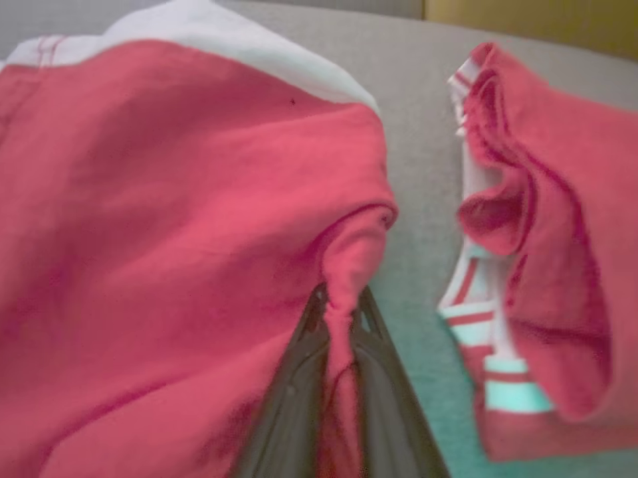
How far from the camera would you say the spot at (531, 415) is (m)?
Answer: It's roughly 0.096m from the lens.
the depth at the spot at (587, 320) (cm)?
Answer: Depth: 9.9cm.
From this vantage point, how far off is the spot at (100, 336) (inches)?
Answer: 3.7in.
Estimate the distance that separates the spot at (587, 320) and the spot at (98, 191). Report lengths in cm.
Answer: I'd say 15.7cm.
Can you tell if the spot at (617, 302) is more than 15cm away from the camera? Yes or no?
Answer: no
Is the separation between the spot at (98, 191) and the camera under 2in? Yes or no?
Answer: no
